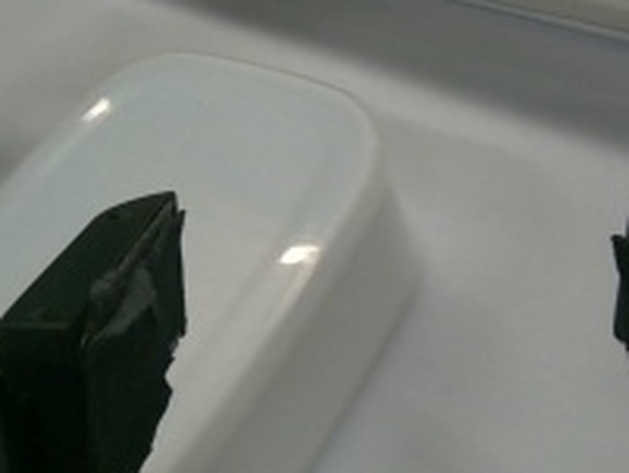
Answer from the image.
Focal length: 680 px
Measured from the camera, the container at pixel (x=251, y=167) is 179 mm away.
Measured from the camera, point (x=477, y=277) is 211 mm away.
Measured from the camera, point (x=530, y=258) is 208 mm away.
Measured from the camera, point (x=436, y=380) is 199 mm away.
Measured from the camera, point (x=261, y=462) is 190 mm away.
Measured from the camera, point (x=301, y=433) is 198 mm away.
